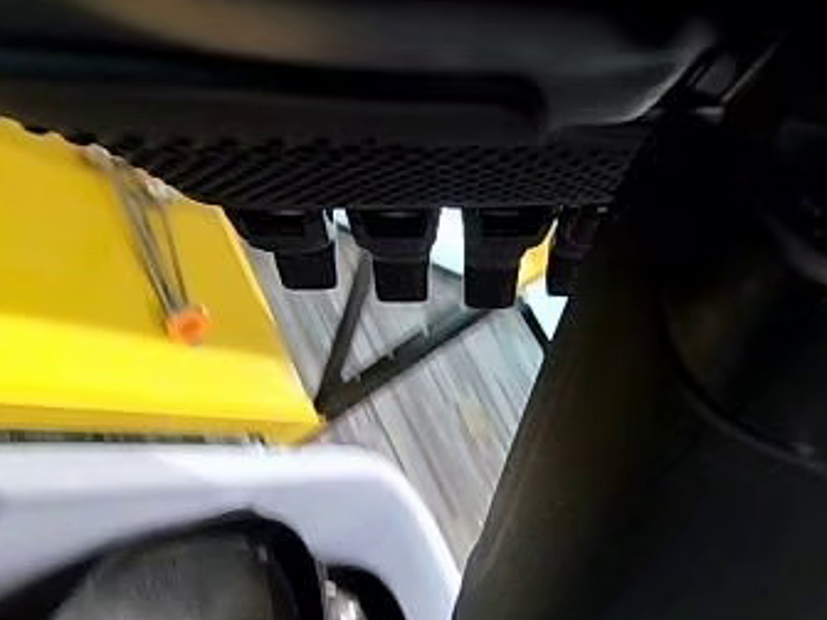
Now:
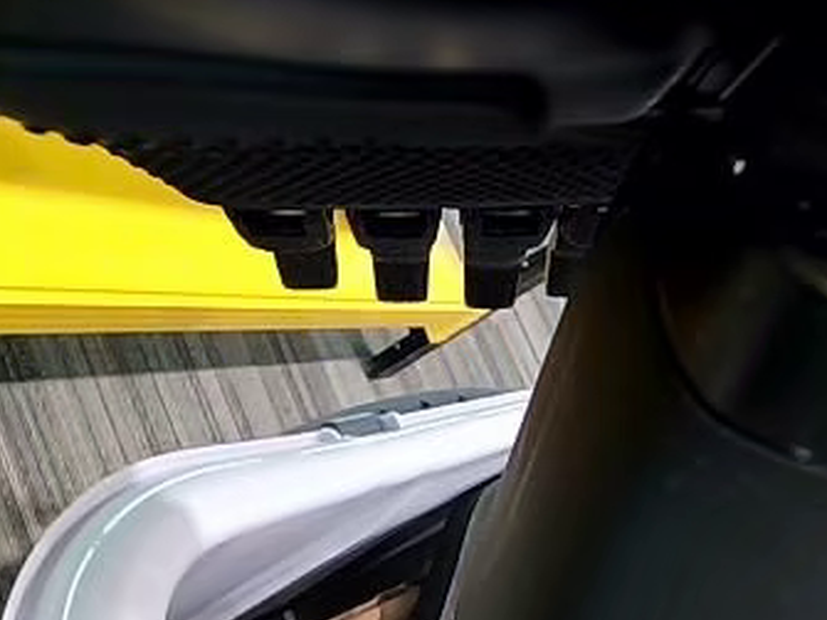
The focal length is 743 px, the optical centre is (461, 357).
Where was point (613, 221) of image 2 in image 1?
on the gripper
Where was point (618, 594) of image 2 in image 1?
on the gripper
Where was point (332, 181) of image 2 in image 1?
on the gripper
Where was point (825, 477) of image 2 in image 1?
on the gripper
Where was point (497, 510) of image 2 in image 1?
on the gripper
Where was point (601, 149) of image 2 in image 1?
on the gripper
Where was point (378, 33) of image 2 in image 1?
on the gripper
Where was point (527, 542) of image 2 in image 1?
on the gripper
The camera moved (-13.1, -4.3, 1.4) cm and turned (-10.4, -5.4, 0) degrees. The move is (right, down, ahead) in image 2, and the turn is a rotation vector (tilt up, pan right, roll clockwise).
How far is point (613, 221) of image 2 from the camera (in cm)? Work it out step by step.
Match in image 1: it moves with the camera, so can't triangulate
Estimated depth ≈ 7.0 cm
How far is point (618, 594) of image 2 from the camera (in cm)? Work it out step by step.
Match in image 1: it moves with the camera, so can't triangulate
Estimated depth ≈ 6.9 cm
